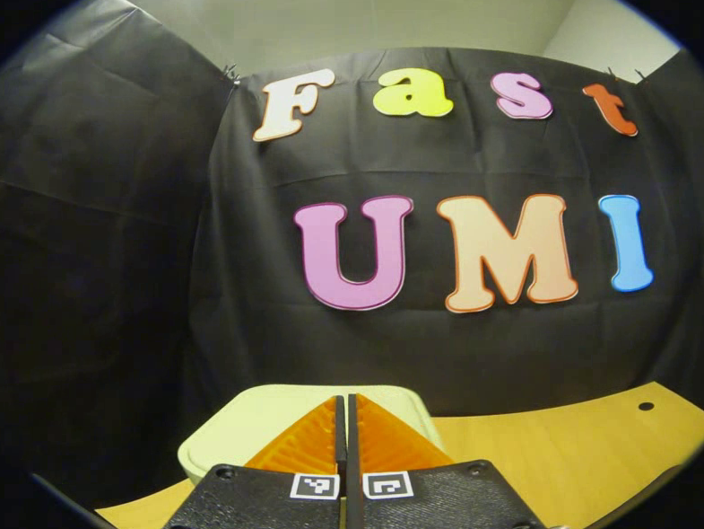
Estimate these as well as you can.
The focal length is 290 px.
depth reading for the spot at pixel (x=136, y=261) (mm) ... 536
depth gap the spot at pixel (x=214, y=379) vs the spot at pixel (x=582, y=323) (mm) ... 245
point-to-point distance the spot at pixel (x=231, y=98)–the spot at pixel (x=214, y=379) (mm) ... 1115
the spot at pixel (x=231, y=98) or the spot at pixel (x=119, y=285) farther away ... spot at pixel (x=231, y=98)
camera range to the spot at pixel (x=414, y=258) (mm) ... 659
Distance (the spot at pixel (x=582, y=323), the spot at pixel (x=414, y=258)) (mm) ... 481
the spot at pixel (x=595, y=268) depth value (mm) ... 523
